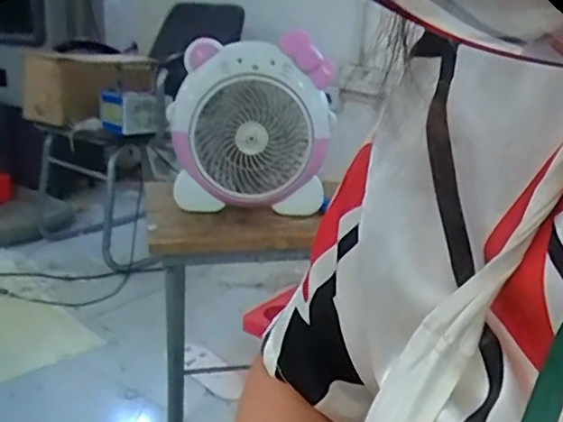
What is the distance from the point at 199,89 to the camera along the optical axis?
3.141ft

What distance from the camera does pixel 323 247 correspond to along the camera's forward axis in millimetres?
346

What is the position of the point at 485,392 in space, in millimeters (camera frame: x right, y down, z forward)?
(74, 66, 218)

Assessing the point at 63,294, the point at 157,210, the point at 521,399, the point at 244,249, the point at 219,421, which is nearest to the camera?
the point at 521,399

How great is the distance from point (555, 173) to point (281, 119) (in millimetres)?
758

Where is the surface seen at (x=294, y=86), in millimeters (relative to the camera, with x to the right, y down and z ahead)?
(20, -191, 915)

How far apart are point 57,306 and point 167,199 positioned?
2.656 feet

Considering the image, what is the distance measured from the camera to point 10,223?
7.577 ft

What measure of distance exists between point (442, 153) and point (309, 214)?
748mm

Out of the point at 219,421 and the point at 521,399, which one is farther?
the point at 219,421

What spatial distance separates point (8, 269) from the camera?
192.9 cm

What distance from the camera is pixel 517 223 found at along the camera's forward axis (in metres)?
0.21

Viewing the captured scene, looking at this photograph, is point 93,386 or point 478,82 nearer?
point 478,82

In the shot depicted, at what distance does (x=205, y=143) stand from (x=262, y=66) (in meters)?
0.15

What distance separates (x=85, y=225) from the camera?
7.972 feet

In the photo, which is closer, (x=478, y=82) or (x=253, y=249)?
(x=478, y=82)

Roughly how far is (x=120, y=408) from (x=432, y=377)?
1203mm

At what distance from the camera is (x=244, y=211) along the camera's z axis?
3.148 feet

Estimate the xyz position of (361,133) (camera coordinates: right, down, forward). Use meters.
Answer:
(0.134, -0.131, 1.010)

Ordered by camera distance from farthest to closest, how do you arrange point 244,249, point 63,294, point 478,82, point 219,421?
point 63,294
point 219,421
point 244,249
point 478,82

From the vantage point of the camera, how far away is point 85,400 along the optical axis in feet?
4.67

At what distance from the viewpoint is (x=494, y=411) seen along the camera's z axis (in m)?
0.20

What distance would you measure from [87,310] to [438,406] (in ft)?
5.33
